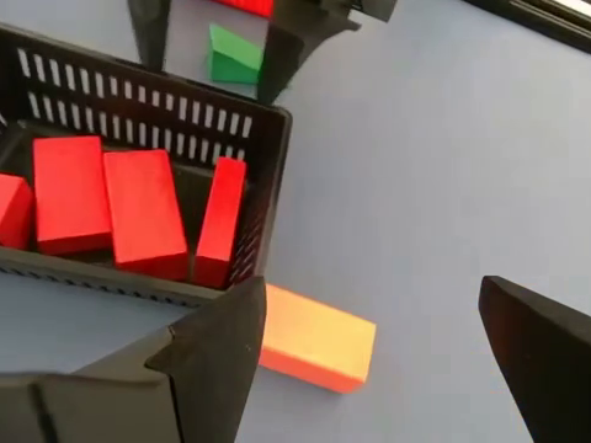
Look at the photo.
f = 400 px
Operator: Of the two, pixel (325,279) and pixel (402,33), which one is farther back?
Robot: pixel (402,33)
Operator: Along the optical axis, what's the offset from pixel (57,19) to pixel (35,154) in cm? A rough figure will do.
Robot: -8
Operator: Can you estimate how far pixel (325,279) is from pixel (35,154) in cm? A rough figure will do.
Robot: 16
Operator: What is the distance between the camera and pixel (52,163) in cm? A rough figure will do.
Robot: 20
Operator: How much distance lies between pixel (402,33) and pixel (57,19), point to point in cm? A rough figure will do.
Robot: 29
